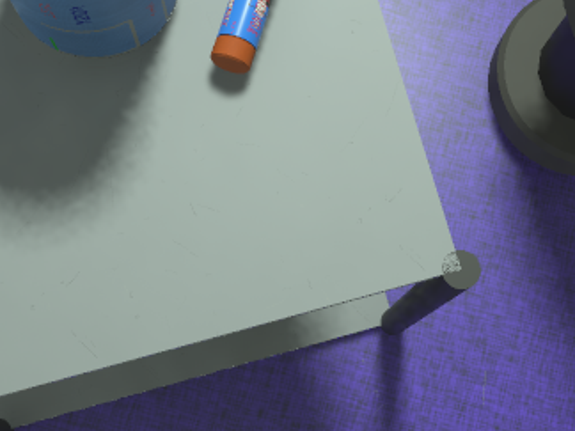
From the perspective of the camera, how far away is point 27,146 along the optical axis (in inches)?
16.20

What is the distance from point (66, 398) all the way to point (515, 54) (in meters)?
0.378

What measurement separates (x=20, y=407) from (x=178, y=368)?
0.102m

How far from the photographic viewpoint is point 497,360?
62.4 cm

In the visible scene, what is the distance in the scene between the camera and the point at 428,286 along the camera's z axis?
438mm

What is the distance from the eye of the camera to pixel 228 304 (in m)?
0.399

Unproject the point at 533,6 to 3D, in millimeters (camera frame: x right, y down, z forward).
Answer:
(172, -147, 643)

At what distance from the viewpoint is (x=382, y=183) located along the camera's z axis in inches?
16.20

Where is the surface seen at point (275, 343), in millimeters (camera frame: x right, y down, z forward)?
(-7, 85, 615)

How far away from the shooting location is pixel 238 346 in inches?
24.19

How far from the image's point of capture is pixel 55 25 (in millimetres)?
385

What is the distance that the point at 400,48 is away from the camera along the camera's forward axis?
671mm

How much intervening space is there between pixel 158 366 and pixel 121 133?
239 mm

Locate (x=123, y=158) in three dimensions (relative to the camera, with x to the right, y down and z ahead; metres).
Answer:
(-0.071, -0.025, 0.411)

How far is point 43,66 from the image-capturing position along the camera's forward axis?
0.420 m
